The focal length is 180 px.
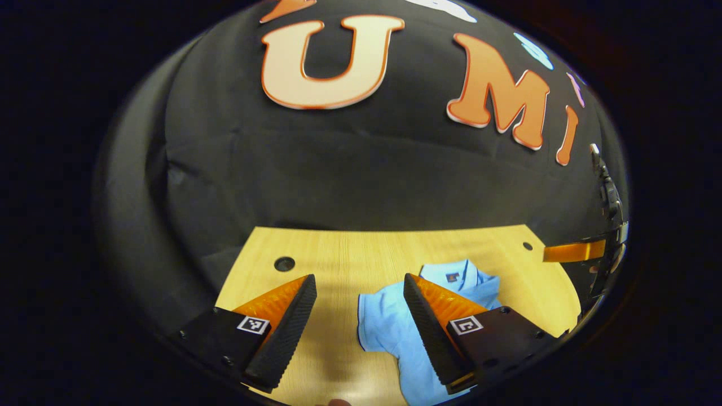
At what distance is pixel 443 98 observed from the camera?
0.898 feet

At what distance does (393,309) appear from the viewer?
31.6 centimetres

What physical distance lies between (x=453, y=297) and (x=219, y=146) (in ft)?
1.727

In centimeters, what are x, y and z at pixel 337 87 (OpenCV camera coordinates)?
(-4.7, -26.1, 27.1)

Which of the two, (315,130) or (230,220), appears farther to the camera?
(230,220)

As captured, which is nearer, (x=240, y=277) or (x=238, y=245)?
(x=240, y=277)

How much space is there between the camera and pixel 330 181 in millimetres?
409

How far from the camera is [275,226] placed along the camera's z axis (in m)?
0.504

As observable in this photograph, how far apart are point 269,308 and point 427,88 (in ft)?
1.399

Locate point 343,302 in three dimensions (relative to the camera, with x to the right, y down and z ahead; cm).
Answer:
(-3.8, 22.7, 33.1)

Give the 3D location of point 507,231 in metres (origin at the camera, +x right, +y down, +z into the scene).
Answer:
(0.538, 0.099, 0.497)

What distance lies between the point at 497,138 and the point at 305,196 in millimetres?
506

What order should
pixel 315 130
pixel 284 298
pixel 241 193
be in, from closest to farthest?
pixel 284 298 → pixel 315 130 → pixel 241 193

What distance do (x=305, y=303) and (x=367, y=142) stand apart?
337mm

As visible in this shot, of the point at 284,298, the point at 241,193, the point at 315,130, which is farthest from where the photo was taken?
the point at 241,193

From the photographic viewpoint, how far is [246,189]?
0.414 m

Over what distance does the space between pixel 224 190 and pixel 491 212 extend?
78.6cm

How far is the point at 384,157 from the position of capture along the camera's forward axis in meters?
0.371

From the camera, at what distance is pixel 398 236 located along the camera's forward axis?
0.517 metres

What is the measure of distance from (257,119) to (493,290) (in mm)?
711

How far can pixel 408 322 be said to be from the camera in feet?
0.932

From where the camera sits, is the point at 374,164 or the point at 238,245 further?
the point at 238,245

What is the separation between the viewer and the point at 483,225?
0.511 metres
